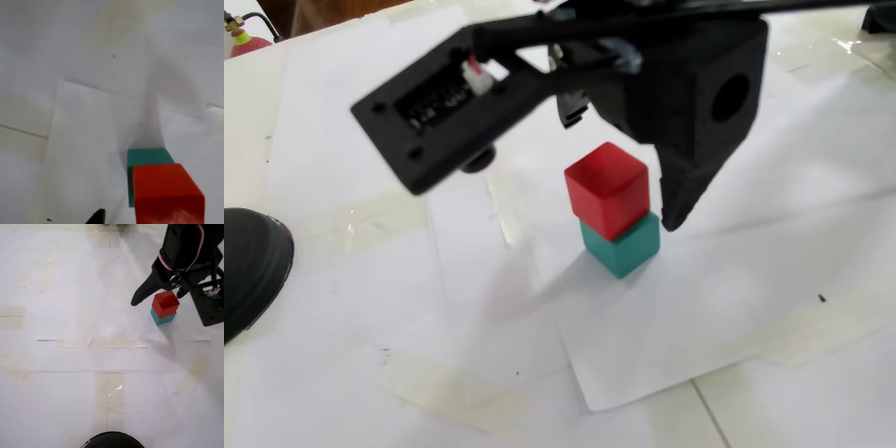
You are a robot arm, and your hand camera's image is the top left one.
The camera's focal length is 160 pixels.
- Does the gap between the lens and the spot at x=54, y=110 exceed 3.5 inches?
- yes
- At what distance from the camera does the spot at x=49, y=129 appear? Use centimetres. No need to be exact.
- around 22 centimetres
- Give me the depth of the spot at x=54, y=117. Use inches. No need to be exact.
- around 9 inches
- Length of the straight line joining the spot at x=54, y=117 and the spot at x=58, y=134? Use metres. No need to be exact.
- around 0.02 metres
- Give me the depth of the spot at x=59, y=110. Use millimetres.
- around 218 millimetres
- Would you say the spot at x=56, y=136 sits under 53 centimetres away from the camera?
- yes
